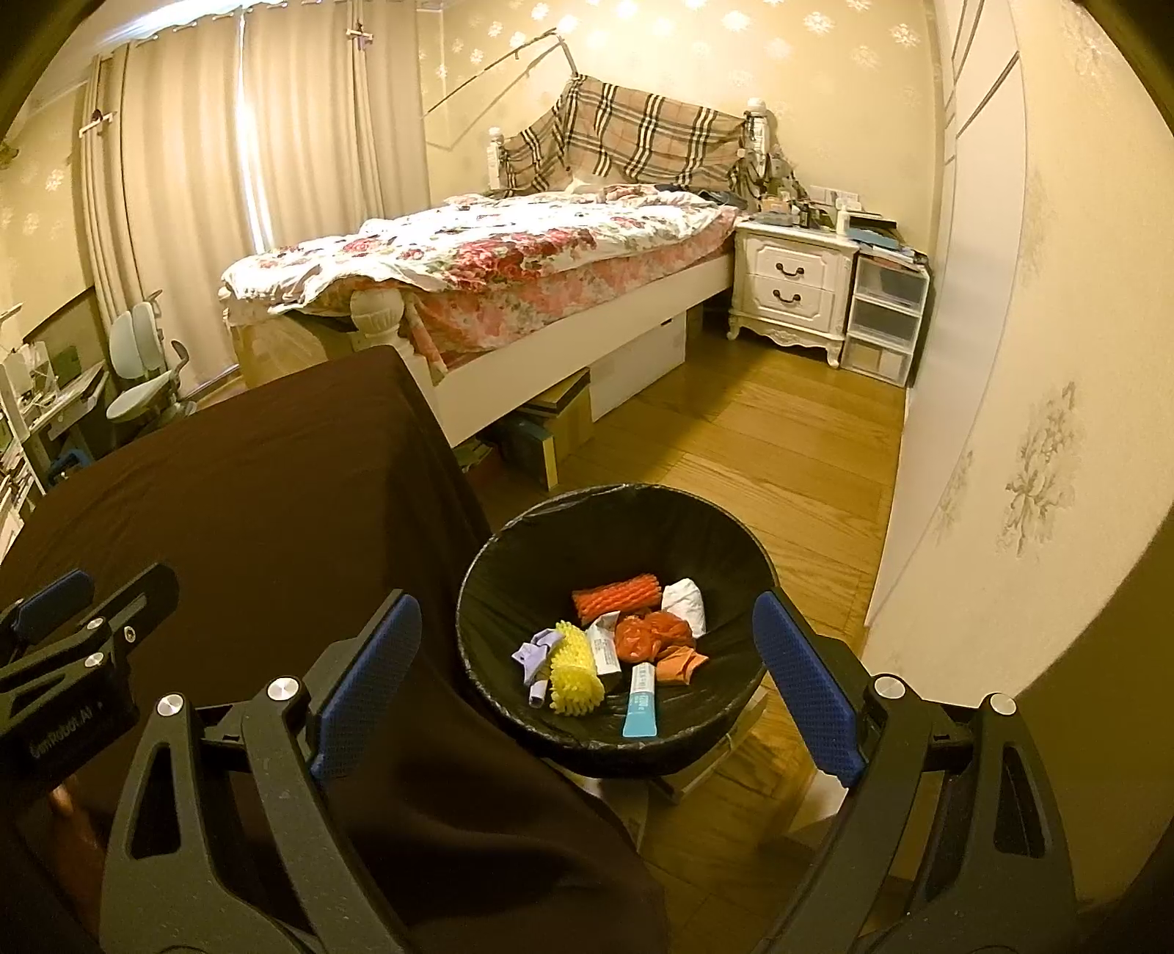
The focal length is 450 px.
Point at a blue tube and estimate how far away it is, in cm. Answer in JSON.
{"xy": [640, 701], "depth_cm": 30.6}
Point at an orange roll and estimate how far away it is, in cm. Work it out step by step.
Location: (613, 593)
Edge pixels: (575, 610), (661, 588)
Size in the image = sqrt((661 - 575)^2 + (610 - 588)^2) = 89 px
Real size ≈ 8.9 cm
Depth = focal length * real size / size in the image = 450 * 8.9 / 89 = 45.0 cm
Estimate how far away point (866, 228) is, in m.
1.461
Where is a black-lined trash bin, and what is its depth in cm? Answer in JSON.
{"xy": [514, 558], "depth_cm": 42.4}
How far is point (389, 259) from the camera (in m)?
0.658
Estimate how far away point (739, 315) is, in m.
1.849
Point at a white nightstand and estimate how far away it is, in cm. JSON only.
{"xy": [793, 287], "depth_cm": 162.2}
